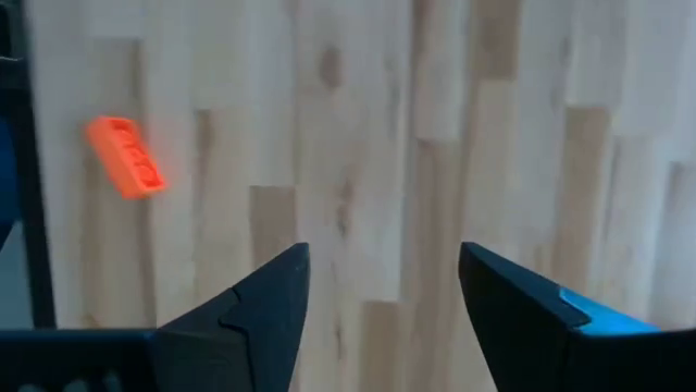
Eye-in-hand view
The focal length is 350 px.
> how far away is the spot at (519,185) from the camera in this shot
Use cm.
30.2 centimeters.
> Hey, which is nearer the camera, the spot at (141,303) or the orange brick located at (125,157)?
The orange brick located at (125,157).
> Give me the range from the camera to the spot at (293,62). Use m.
0.290 meters.
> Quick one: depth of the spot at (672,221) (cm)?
30.3 centimeters.
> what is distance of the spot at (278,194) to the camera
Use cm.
30.6 centimeters.
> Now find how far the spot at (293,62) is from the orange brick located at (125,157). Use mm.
152 millimeters.
